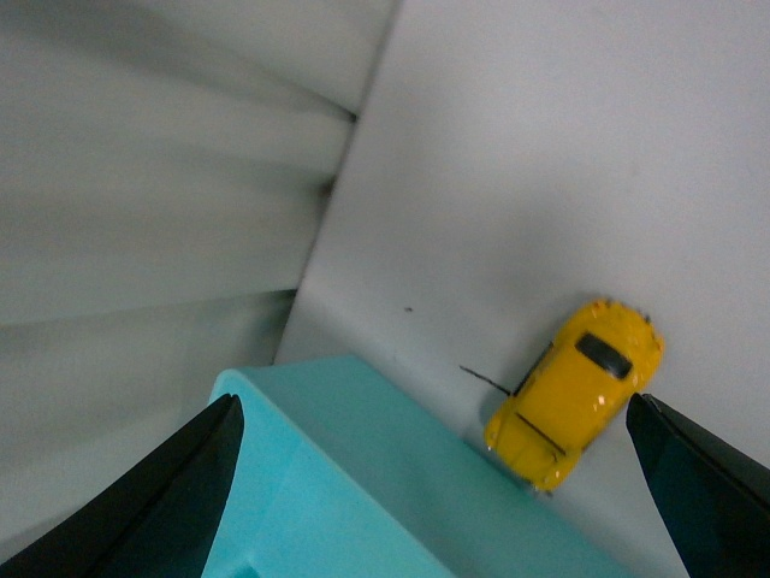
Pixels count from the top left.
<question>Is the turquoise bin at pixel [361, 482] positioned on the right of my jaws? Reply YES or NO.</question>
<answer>NO</answer>
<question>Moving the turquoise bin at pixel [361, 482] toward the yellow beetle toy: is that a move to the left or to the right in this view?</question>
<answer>right</answer>
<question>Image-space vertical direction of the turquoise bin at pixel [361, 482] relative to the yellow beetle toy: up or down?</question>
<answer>down</answer>
